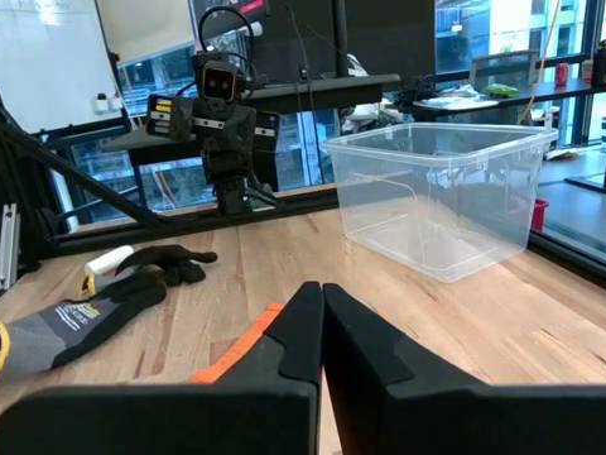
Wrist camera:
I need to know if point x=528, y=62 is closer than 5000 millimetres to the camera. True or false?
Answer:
True
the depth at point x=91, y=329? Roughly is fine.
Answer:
Somewhere near 435 millimetres.
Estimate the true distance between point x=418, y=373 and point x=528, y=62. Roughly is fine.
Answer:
3239 millimetres
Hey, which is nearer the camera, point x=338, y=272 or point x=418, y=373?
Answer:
Closer: point x=418, y=373
